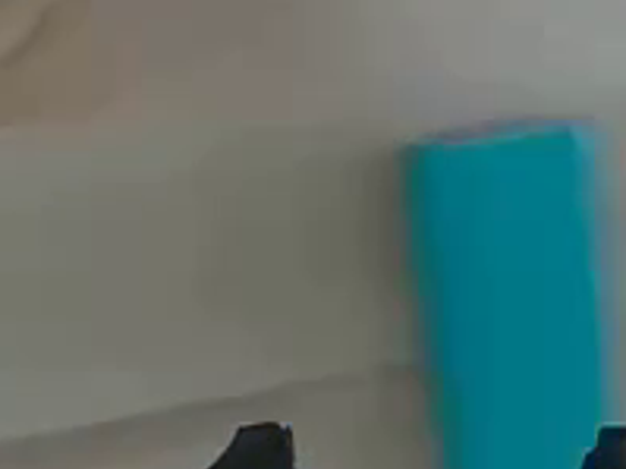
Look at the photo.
Question: Is point (441,23) more than 8 centimeters from where the picture was taken? Reply YES or NO.
Answer: YES

Question: Is the cyan block at (508,382) less than 10 centimeters out from the lens? Reply YES or NO.
Answer: NO

Question: is point (234,247) closer than 29 centimeters to the camera
Reply YES or NO.
Answer: YES

Question: How much distance separates the camera from point (397,99)?
Answer: Approx. 14.6 centimeters

Question: Find the real distance, not the image one, between point (592,39) and point (234,247).
Answer: Approx. 6.0 centimeters

Question: Could you estimate how far point (624,294) is from the camera?
Answer: Approx. 15.5 centimeters

Question: How far away from the viewer does point (80,187) sit?
Answer: Approx. 14.6 centimeters

